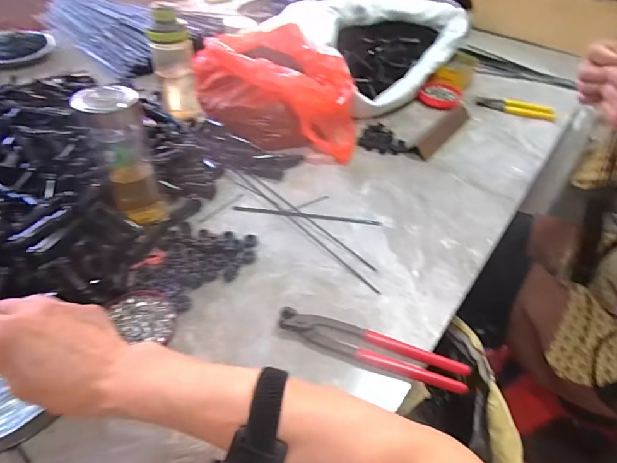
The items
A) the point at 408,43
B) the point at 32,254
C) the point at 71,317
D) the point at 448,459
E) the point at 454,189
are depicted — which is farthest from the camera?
the point at 408,43

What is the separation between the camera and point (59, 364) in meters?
0.264

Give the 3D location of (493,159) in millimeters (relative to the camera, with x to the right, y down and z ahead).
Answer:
(335, -131, 681)

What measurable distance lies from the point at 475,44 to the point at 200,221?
1035 millimetres

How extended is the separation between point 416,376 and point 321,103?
0.438 metres

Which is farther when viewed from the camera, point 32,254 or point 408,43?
point 408,43

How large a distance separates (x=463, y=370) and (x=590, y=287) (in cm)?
45.3

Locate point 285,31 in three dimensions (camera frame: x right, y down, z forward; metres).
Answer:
(-0.045, -0.386, 0.727)

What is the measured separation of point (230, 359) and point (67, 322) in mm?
160

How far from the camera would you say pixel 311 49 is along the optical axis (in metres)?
0.711

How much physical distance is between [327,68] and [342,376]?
1.808ft

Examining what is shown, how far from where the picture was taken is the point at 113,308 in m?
0.414

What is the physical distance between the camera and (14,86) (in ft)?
2.159

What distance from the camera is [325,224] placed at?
0.536 meters

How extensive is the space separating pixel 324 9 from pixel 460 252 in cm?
57.0

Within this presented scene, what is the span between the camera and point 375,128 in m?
0.715

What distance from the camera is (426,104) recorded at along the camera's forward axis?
80.9cm

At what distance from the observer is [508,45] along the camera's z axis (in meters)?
1.103

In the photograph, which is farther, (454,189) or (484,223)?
(454,189)

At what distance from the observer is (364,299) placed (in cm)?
45.3

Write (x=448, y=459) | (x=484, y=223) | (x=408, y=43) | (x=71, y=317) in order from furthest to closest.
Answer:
(x=408, y=43) → (x=484, y=223) → (x=71, y=317) → (x=448, y=459)

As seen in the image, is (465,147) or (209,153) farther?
(465,147)

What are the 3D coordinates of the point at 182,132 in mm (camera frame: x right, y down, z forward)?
(-220, -173, 655)
